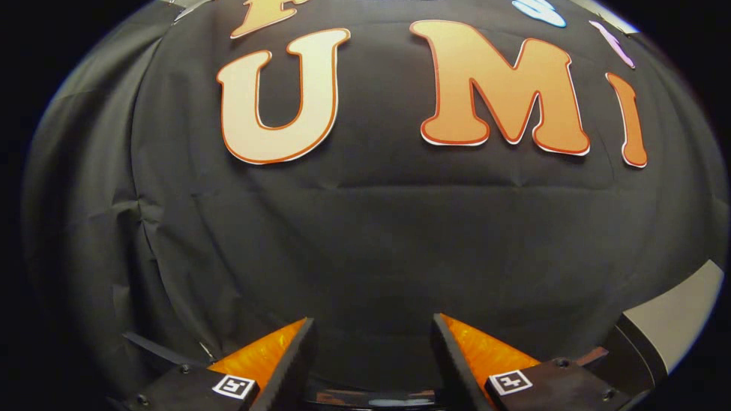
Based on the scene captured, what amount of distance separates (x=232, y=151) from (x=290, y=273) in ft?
1.116

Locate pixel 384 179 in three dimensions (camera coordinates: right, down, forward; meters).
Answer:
(0.033, -0.054, 0.439)

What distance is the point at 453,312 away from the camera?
1.546ft

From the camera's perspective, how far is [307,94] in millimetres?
426

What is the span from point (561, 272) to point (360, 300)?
0.476 m

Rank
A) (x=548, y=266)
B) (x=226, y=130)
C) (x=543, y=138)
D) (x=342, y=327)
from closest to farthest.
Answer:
(x=543, y=138)
(x=548, y=266)
(x=226, y=130)
(x=342, y=327)

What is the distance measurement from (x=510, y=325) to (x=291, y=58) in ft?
2.829

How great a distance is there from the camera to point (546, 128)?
363 mm

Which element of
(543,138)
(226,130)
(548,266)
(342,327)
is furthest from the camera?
(342,327)

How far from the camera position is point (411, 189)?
434mm

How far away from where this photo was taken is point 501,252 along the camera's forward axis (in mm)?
429

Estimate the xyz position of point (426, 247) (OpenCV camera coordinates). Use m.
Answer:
(0.117, 0.090, 0.452)

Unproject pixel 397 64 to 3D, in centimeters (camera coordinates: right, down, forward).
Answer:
(5.6, -30.6, 38.8)

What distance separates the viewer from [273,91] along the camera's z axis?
43.4cm

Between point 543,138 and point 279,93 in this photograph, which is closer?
point 543,138

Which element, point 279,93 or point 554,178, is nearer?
point 554,178

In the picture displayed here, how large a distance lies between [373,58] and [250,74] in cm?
27.2

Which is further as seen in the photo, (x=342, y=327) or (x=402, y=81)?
(x=342, y=327)

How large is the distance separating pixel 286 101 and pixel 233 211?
301 millimetres

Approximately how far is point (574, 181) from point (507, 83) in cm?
26.4

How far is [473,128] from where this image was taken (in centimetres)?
39.1

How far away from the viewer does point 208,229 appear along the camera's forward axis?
0.538 metres

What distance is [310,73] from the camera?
0.416 metres
